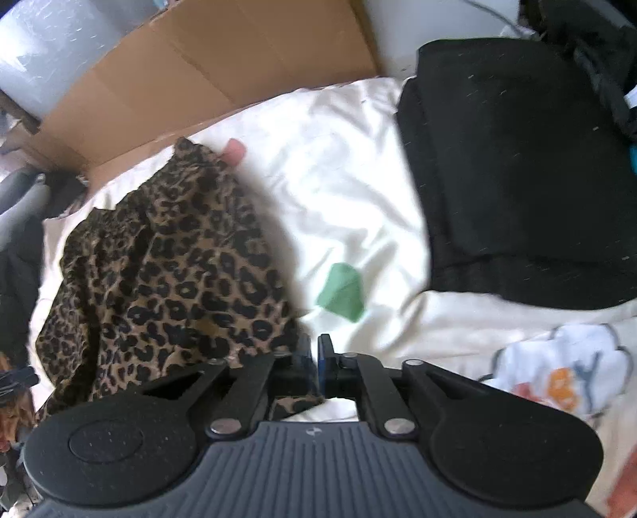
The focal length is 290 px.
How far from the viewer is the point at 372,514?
3.3cm

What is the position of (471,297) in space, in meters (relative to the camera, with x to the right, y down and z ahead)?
(0.115, 0.022, 0.193)

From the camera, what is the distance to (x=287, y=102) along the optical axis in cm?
32.4

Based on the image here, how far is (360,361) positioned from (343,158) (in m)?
0.229

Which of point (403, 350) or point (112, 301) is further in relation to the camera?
point (112, 301)

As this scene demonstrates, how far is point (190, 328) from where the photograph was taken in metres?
0.257

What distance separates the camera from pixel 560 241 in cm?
15.5

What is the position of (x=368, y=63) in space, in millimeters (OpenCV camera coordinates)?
(67, -253, 299)

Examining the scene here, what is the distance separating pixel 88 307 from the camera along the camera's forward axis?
0.330m

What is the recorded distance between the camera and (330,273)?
235mm

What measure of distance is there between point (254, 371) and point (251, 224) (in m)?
0.196

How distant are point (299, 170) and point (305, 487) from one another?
11.26 inches

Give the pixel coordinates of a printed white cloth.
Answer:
[565, 367]

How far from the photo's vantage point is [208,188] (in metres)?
0.317

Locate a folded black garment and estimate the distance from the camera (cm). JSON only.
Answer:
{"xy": [518, 159], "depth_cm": 17.6}

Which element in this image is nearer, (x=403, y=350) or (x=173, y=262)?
(x=403, y=350)

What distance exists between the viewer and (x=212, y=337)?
248mm

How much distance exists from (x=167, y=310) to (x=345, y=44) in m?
0.361

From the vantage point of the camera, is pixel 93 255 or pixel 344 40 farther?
pixel 93 255
